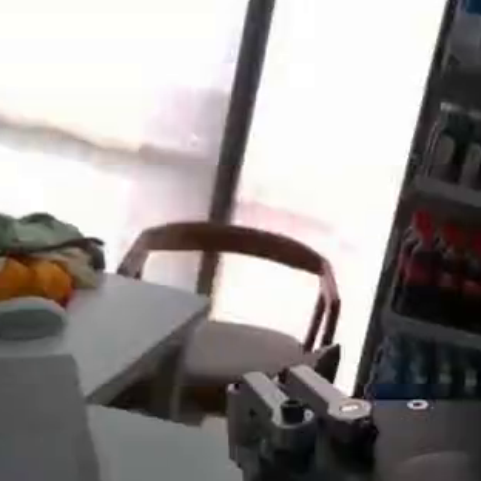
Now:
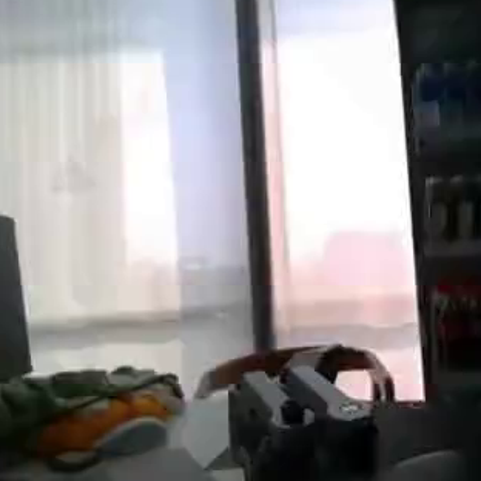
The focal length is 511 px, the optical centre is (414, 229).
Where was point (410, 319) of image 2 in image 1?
[378, 241]
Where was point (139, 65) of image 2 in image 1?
out of view
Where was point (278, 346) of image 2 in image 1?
[234, 220]
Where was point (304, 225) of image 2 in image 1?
[297, 101]
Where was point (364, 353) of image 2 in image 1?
[321, 261]
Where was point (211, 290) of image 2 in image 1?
[178, 138]
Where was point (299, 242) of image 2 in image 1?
[286, 118]
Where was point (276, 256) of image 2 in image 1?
[257, 124]
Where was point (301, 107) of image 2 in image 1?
out of view
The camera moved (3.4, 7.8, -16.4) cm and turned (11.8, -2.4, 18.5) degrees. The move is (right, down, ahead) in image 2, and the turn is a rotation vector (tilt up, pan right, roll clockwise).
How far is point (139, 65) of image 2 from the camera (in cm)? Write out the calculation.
Same point in image 1: out of view, so can't triangulate
Depth ≈ 213.0 cm
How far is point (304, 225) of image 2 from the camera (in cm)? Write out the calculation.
Same point in image 1: (297, 101)
Lens distortion: small
Without the rotation = (297, 101) rotated by (-11.8, 2.4, -18.5) degrees = (305, 246)
Disparity in y = 246 − 225 = 21 px
Pixels from centre = 246 − 229 = 17 px
Depth = (focal length × move down − pixels from centre × move ahead) / disparity = (511 × 7.8 − 17 × (-16.4)) / 21 = (3985.8 − (-278.8)) / 21 = 4264.6 / 21 = 203.1 cm
